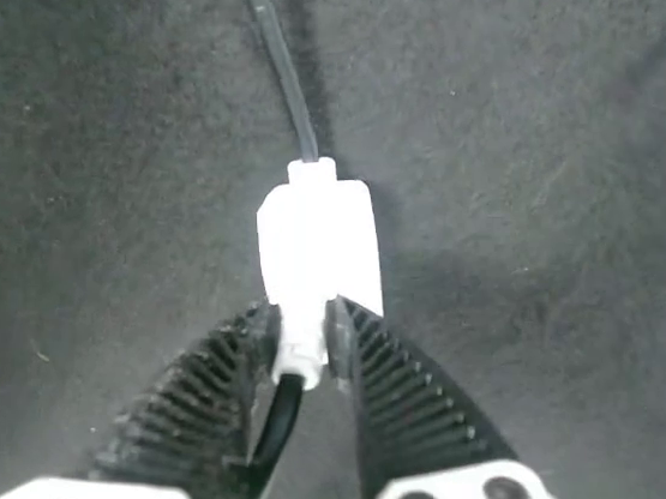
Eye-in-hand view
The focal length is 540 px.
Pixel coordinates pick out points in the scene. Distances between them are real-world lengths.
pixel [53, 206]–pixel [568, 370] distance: 15.4 cm
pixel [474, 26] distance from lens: 12.5 cm
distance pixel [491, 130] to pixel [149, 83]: 8.4 cm
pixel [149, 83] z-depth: 13.1 cm
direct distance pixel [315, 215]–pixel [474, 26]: 5.7 cm
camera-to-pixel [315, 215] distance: 13.3 cm
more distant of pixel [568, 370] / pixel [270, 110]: pixel [568, 370]
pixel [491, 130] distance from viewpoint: 13.5 cm
